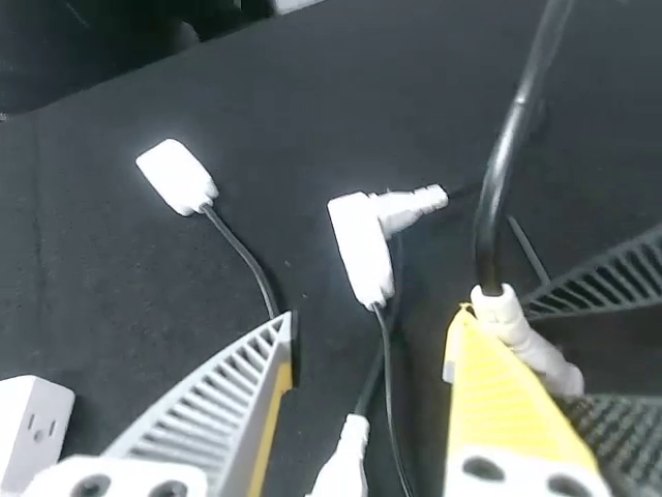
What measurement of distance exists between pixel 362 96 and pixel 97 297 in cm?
22.9

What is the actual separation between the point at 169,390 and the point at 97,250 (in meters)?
0.116

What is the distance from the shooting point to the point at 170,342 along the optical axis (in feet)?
0.821

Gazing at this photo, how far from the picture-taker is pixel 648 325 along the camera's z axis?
10.8 cm

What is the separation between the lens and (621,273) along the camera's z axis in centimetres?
11.8

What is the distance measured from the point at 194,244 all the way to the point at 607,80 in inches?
11.84

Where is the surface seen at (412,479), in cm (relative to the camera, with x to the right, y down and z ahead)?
(3.8, 9.8, 19.4)

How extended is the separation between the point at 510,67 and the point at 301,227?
0.668 ft

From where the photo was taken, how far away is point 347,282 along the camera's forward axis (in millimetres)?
256

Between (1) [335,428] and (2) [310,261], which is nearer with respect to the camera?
(1) [335,428]

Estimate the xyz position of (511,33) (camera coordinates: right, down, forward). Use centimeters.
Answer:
(15.2, -16.5, 37.4)

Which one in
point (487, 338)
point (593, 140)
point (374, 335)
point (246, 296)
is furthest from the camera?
point (593, 140)

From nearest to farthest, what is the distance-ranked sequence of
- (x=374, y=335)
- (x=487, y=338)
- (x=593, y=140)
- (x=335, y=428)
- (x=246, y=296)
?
(x=487, y=338) < (x=335, y=428) < (x=374, y=335) < (x=246, y=296) < (x=593, y=140)

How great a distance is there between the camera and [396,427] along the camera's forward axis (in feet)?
0.681

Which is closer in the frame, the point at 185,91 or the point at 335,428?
the point at 335,428

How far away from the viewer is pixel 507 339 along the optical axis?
0.105 metres

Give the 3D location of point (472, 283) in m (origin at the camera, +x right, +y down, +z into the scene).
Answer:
(0.079, 0.021, 0.245)

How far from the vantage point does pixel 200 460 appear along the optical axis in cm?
7.9

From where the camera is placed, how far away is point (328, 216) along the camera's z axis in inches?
11.31

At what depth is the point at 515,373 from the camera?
9.4 cm

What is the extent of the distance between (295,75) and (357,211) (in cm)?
18.8

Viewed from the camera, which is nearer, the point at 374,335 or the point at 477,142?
the point at 374,335

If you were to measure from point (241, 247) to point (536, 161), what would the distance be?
0.188 metres
